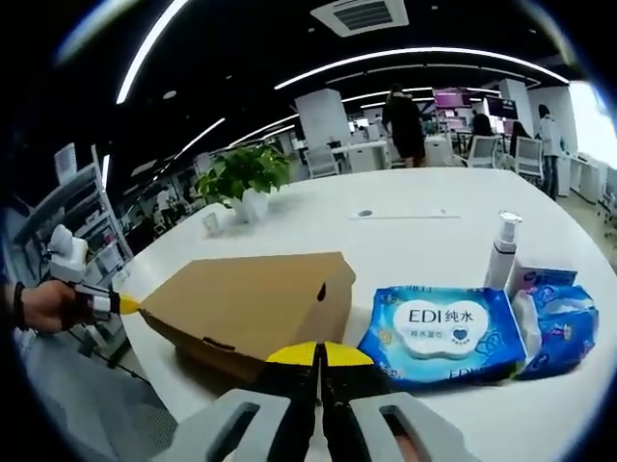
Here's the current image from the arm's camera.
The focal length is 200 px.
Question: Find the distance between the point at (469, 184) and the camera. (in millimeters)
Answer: 564 millimeters

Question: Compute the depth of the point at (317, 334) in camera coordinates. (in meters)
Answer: 0.169 meters

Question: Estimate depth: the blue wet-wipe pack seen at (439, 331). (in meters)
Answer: 0.167 meters

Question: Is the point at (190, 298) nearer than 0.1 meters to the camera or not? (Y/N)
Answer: N

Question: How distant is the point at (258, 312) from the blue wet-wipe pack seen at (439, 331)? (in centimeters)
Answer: 17.7 centimeters

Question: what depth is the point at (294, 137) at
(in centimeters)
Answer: 537.6 centimeters

